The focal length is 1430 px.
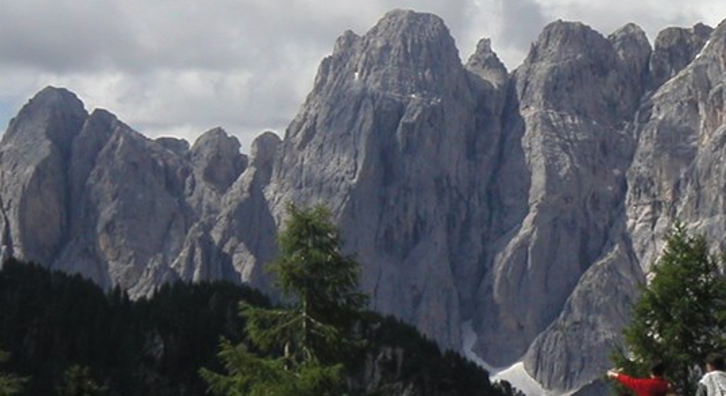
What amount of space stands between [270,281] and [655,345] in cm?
1138

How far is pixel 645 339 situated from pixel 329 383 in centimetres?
1079

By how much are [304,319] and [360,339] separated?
74.1 inches

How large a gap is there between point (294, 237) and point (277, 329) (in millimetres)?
2428

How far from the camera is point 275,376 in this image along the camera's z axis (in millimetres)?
35113

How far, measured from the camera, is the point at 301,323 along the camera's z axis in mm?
37437

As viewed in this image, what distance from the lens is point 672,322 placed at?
4149 cm

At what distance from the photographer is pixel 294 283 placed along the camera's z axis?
1467 inches

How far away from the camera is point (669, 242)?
43653 millimetres

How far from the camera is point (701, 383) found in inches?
712

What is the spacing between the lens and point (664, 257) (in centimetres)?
4290

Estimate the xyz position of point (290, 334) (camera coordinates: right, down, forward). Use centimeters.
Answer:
(-185, 353, 3753)

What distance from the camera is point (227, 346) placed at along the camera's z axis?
3705 cm

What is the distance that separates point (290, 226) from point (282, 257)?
961 millimetres

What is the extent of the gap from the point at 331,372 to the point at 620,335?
520 inches

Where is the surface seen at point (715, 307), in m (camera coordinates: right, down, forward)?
(10.47, 3.26, 41.92)

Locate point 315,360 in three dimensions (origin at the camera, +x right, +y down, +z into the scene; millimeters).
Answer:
(-1194, 4091, 36534)

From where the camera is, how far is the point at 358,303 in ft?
126
